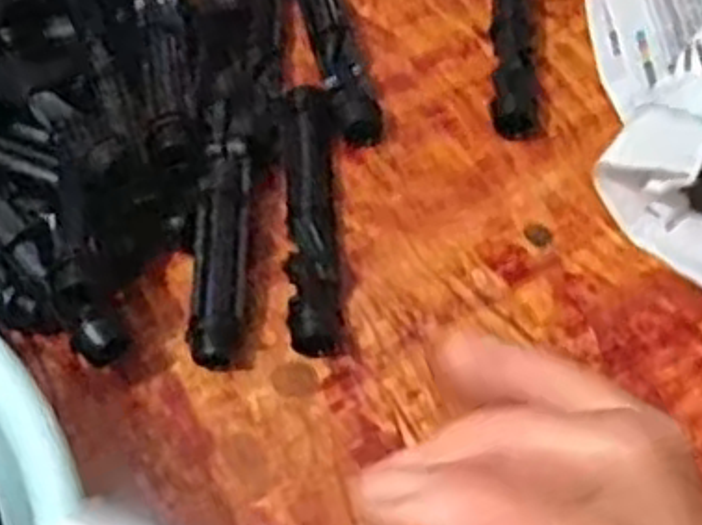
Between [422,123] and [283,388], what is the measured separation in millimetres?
165

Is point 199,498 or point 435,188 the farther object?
point 435,188

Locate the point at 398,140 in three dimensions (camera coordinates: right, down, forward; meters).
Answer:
(0.024, -0.062, 0.571)

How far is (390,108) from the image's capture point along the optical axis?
58.5 centimetres

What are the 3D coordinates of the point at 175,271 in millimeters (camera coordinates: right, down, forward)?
(-82, 4, 529)

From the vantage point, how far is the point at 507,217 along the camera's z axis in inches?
21.45

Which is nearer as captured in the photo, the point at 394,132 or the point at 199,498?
the point at 199,498

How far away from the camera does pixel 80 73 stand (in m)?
0.545

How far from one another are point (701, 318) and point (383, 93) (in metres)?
0.198

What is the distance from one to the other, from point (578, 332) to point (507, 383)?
294 millimetres

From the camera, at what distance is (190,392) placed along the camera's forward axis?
49.3cm

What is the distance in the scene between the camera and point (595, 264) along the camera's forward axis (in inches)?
21.03

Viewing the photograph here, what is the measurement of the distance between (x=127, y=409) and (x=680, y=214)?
0.274m

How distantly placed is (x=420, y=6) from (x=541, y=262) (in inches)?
7.24

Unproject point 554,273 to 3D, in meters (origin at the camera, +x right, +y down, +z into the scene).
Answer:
(0.095, 0.005, 0.530)

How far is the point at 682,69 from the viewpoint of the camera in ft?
1.836

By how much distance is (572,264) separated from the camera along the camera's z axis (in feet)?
1.748

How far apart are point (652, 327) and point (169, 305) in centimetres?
21.9

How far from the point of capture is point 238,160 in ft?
1.743

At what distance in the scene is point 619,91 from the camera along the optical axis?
0.583m
